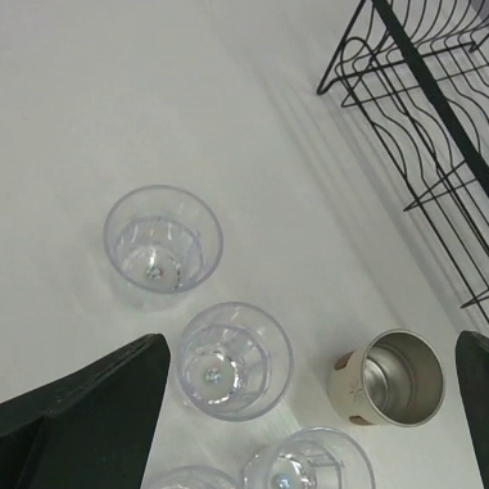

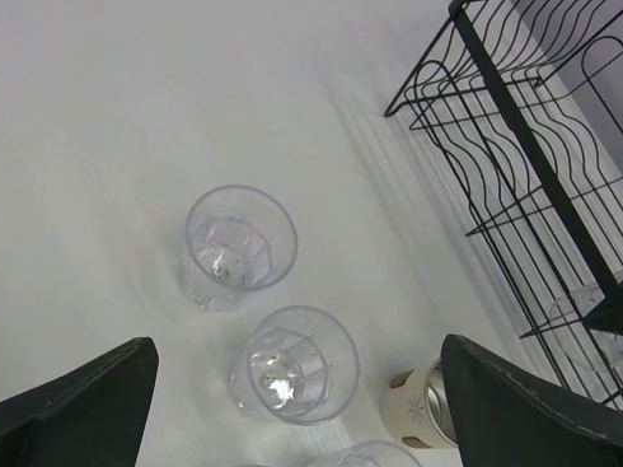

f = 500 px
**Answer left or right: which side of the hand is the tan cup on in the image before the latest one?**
right

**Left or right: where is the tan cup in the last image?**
right

